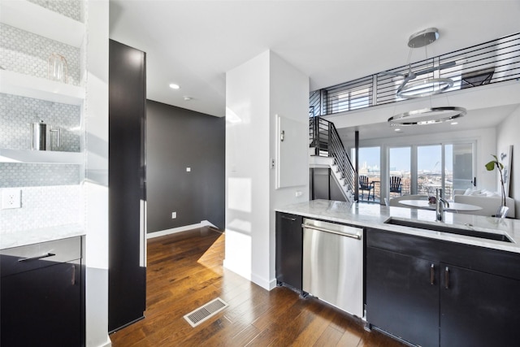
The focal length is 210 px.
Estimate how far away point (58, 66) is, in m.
1.61
